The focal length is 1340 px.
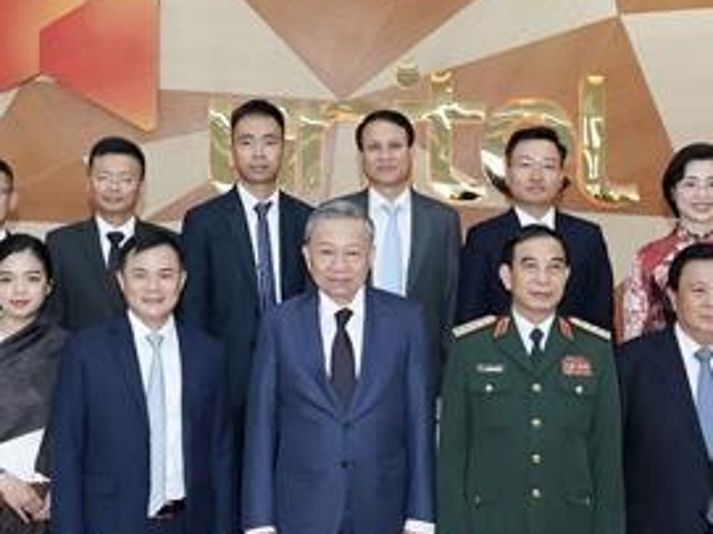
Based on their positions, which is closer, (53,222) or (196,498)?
(196,498)

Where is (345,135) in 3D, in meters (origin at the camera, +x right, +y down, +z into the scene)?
(-0.05, -0.60, 6.16)

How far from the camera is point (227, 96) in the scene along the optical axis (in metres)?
6.16

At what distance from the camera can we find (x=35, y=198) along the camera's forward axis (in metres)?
6.07

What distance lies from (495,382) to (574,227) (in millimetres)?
930

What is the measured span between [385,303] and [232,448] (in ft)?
1.87

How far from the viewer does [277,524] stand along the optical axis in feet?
11.4

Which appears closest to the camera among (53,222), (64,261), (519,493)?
(519,493)

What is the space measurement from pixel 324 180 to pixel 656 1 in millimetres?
1723

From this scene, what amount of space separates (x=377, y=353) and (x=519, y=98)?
2959 millimetres

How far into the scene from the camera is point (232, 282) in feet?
13.8

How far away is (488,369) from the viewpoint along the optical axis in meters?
3.49

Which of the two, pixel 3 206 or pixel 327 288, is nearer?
pixel 327 288

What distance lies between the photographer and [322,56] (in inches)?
243

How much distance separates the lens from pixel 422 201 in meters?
4.32

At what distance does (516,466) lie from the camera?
3.43 m

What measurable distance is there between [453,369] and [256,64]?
3.00 metres

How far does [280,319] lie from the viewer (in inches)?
139

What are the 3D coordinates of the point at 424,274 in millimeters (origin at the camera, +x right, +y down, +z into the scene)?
(215, 27, 4239)

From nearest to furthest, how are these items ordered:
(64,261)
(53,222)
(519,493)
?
(519,493), (64,261), (53,222)

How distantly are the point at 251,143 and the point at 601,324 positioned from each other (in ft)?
4.07

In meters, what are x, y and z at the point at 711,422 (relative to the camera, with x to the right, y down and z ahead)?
(0.93, 0.41, 3.51)
